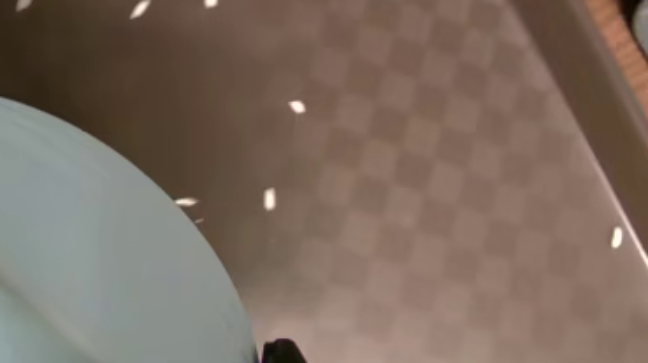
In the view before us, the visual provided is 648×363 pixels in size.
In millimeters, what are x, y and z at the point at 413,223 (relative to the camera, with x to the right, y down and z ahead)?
(29, 14, 193)

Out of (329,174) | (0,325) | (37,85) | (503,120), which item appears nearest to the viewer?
(0,325)

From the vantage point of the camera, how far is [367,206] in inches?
7.43

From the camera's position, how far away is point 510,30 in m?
0.211

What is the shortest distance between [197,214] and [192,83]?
1.63 inches

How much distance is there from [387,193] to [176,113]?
2.87 inches

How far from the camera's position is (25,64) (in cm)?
16.1

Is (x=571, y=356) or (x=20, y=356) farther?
(x=571, y=356)

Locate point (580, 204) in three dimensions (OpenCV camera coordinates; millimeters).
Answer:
(89, 8, 212)

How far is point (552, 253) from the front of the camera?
0.679 ft

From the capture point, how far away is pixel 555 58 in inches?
8.48

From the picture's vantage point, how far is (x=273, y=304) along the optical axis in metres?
0.176

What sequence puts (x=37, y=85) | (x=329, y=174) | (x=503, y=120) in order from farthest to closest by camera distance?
(x=503, y=120) > (x=329, y=174) > (x=37, y=85)

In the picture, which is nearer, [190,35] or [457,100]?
[190,35]

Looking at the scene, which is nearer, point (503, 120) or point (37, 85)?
point (37, 85)

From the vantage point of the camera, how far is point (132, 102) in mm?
169

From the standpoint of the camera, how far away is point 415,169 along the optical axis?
0.195m

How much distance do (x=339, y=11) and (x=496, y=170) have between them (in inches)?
3.01

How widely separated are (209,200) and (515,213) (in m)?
0.105

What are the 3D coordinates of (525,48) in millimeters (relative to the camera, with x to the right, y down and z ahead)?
(71, -48, 212)

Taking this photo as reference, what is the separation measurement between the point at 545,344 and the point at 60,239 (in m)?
0.179

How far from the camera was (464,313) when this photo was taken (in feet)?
0.640

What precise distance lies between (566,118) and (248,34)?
0.385ft
